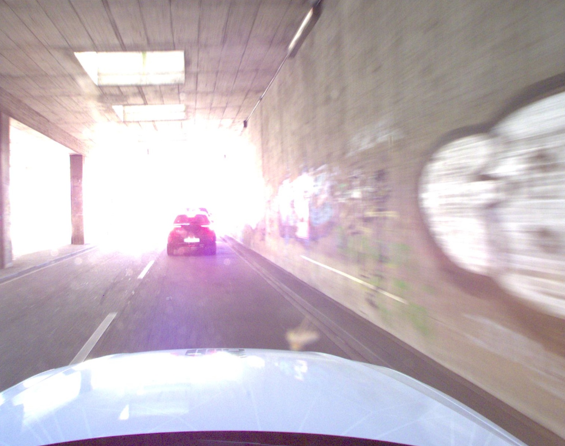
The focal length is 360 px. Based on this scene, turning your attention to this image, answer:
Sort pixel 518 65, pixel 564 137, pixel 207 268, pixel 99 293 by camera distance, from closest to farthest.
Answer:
pixel 564 137 < pixel 518 65 < pixel 99 293 < pixel 207 268

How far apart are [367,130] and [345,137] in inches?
24.6

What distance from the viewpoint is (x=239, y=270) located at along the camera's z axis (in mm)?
9519

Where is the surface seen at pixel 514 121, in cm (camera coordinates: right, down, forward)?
(155, -70, 287)

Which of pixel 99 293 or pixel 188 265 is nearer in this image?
pixel 99 293

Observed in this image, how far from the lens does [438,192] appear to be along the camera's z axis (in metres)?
3.65

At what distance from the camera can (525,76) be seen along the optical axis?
9.15 feet

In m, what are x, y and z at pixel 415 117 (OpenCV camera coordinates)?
(1.27, -1.05, 3.93)

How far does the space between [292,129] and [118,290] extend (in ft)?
16.2

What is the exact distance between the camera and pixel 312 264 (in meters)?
7.07

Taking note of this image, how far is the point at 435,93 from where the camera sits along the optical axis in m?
3.63

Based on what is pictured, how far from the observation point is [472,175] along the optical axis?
3.25m

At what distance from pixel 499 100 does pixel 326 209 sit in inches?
137

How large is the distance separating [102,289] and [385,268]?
5.29m

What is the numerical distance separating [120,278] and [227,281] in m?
2.48

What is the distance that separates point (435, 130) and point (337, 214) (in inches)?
93.4

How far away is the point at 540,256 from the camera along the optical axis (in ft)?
8.98

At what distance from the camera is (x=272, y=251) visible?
10.3 metres

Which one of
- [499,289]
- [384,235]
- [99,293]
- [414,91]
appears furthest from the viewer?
[99,293]

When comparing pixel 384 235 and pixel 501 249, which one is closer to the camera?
pixel 501 249

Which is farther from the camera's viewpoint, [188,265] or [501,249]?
[188,265]

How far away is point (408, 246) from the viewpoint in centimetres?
416

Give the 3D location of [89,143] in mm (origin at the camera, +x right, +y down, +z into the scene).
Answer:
(-9012, -3652, 15418)
